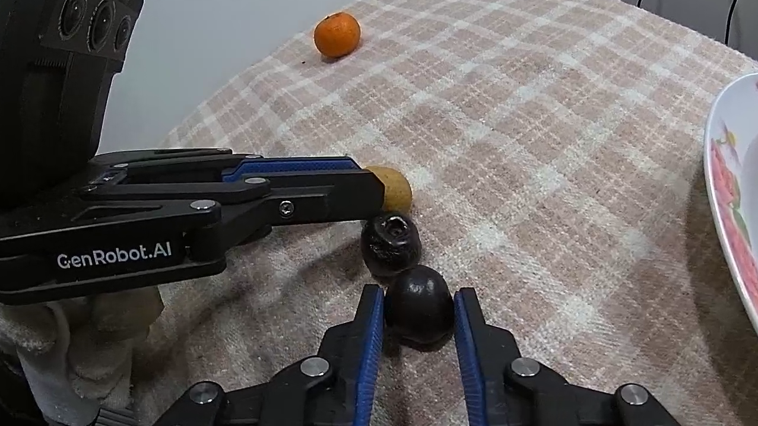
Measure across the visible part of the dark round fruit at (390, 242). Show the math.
Real size ≈ 2.4 cm
Edges: (362, 257), (417, 230)
Apparent size = √((417 - 362)² + (257 - 230)²) = 61 px
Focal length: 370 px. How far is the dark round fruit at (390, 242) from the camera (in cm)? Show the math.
Distance = focal length · real size / apparent size = 370 · 2.4 / 61 = 14.6 cm
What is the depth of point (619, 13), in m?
0.216
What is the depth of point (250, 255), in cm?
17.0
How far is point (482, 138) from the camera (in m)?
0.179
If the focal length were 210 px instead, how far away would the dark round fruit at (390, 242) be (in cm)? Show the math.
Distance = focal length · real size / apparent size = 210 · 2.4 / 61 = 8.3 cm
